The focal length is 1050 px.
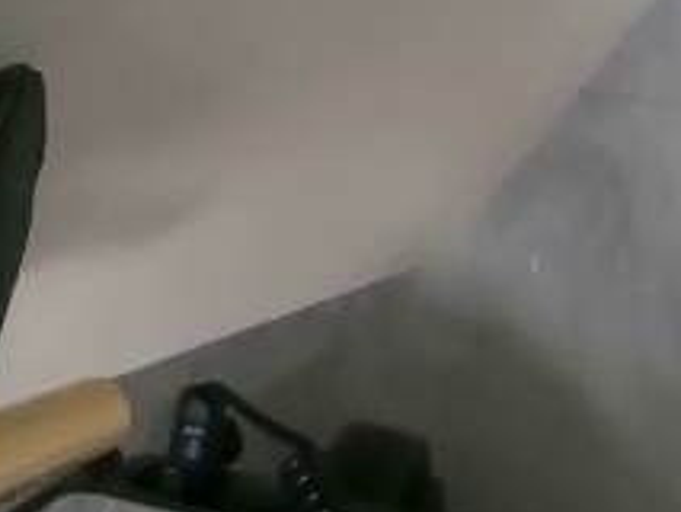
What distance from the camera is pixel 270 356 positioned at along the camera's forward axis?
2.491ft

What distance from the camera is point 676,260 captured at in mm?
664

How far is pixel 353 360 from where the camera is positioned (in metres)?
0.74

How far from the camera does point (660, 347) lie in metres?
0.67

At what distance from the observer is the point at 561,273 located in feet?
2.26

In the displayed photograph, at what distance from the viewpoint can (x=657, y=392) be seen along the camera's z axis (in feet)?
2.20

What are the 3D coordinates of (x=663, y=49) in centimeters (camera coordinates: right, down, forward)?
(20.9, -13.4, 66.2)

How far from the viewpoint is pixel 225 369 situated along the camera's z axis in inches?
30.40

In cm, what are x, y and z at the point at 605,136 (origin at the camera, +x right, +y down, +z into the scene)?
(17.3, -7.9, 67.6)

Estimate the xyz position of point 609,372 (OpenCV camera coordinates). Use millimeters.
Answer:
(173, 73, 681)

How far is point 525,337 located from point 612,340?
0.183 feet

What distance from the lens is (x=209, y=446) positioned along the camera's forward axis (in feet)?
1.78

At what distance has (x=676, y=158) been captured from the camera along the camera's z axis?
2.171 ft
